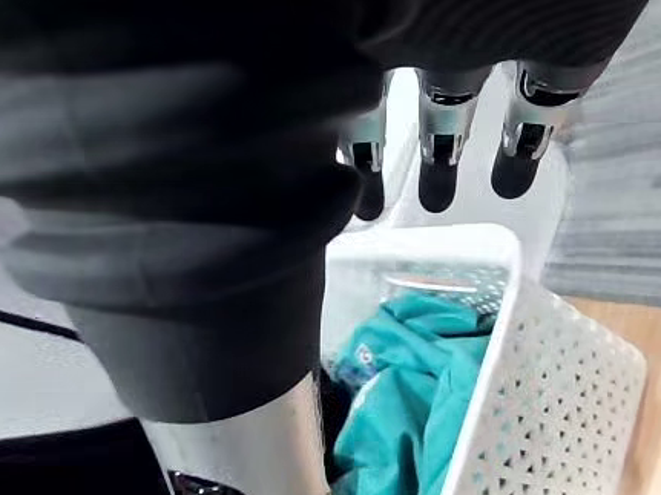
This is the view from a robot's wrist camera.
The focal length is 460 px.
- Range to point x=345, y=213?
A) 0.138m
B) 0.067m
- B
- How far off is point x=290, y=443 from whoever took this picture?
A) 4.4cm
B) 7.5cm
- B
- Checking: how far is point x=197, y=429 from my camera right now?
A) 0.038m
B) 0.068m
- B
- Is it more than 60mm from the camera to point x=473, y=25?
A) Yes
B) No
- A
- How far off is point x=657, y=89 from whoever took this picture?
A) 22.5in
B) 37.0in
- B
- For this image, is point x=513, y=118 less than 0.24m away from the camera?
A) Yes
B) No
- A
